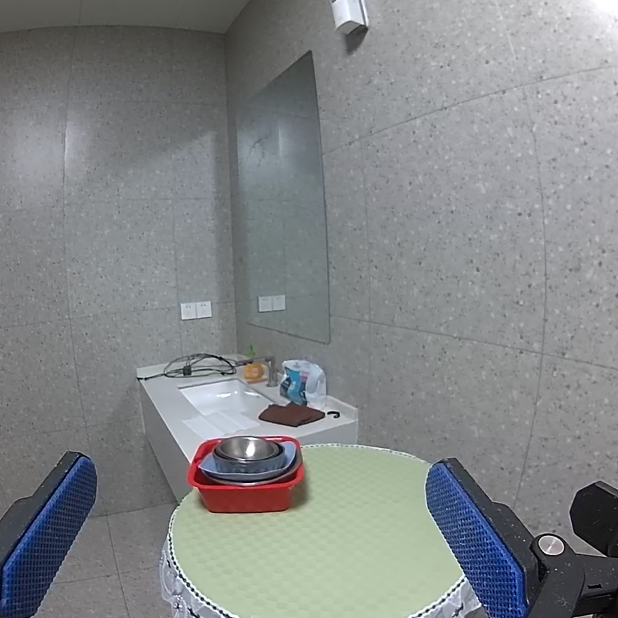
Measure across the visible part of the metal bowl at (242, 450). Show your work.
Real size ≈ 13.6 cm
Opposite edges: (214, 450), (282, 450)
Size in pixels = 282 - 214 = 68 px
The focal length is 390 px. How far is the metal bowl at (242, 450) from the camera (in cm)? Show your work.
Depth = focal length · real size / size in pixels = 390 · 13.6 / 68 = 78.0 cm
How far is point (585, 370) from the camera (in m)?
0.572
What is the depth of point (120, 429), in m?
2.106
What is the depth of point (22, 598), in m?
0.063
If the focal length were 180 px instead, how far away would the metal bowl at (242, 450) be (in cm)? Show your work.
Depth = focal length · real size / size in pixels = 180 · 13.6 / 68 = 36.0 cm
